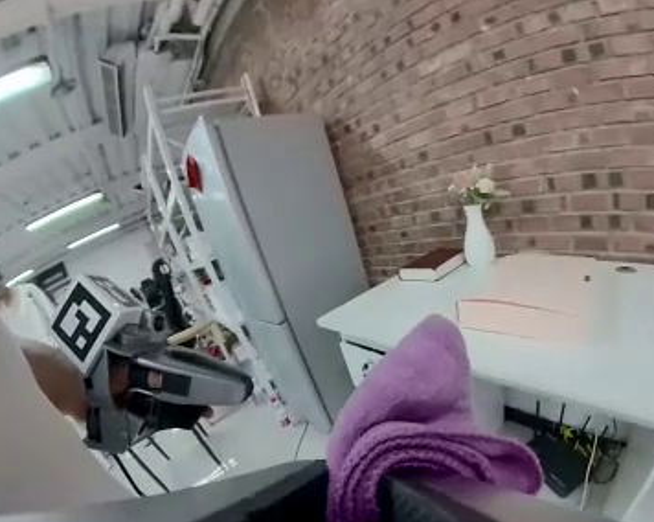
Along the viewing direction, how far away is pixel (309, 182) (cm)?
around 129.1 centimetres
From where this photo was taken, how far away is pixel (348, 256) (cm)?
around 139.5 centimetres
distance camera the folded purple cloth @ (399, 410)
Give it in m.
around 0.097 metres
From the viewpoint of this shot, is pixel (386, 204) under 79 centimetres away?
no
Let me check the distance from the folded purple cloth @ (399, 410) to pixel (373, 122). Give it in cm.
around 130.3 centimetres
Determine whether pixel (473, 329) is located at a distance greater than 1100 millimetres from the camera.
no
